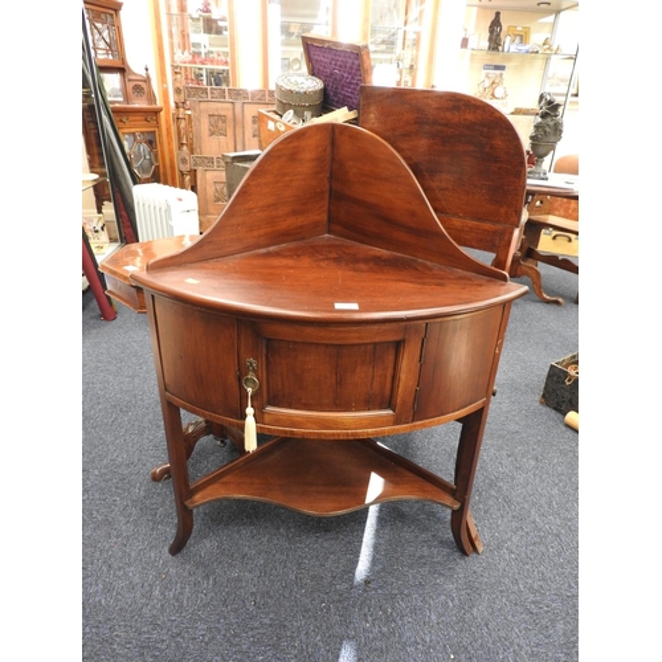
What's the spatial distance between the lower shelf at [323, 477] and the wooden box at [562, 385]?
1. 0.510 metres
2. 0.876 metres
2
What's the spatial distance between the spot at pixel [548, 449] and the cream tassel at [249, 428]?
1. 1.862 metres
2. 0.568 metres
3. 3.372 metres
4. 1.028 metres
4
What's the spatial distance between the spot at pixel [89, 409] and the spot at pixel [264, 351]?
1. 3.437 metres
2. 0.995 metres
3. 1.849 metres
2
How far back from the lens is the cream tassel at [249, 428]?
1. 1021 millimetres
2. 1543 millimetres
1
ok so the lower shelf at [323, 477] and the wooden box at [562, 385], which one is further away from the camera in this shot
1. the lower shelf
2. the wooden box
2
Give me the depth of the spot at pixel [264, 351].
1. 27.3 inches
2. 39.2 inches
2
